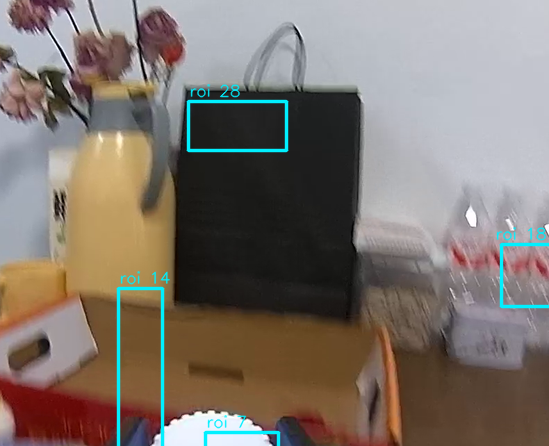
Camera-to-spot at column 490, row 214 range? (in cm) 71.0 centimeters
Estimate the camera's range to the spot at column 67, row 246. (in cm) 61.3 centimeters
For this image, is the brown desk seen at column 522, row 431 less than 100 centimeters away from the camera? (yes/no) Yes
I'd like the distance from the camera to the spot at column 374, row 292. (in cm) 64.5 centimeters
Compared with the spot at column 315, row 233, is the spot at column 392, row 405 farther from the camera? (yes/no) No
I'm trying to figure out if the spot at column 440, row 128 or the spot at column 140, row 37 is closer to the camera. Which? The spot at column 140, row 37
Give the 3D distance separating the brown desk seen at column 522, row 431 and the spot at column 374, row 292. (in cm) 26.9 centimeters
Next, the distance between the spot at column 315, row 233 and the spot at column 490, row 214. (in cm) 26.9 centimeters
